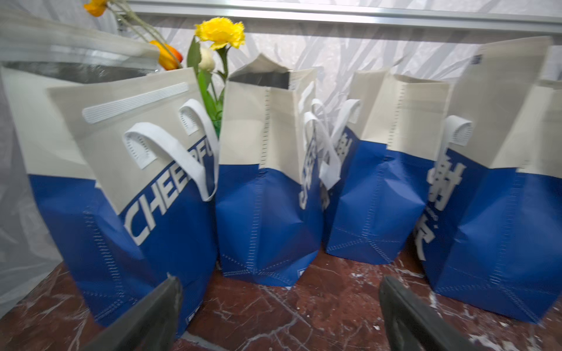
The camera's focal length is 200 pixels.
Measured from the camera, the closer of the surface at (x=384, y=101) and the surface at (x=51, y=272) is the surface at (x=384, y=101).
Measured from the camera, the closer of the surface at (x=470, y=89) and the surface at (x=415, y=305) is the surface at (x=415, y=305).
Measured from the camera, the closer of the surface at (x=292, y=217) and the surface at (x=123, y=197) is the surface at (x=123, y=197).
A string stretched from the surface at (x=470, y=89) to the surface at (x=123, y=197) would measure thirty-eight centimetres.
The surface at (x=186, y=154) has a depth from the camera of twenty centimetres.
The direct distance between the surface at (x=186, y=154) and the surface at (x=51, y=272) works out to thirty-two centimetres.
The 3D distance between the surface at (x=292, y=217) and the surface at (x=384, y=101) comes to seventeen centimetres.
